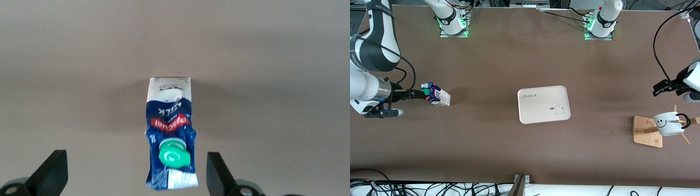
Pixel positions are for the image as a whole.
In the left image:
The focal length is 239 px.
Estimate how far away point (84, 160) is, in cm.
50.8
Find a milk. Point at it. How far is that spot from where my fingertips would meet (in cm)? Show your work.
Where the fingertips would meet: at (139, 157), depth ≈ 16.4 cm
Milk: at (170, 135), depth ≈ 27.1 cm
Ahead = object depth − fingertip depth = 27.1 − 16.4 = 10.7 cm
Right of the fingertips ≈ 2.8 cm
Down from the fingertips ≈ 1.3 cm
Straight-line distance = √(ahead² + right² + down²) = √(10.7² + 2.8² + 1.3²) = 11.1 cm
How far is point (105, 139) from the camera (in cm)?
48.7
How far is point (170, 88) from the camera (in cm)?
36.3
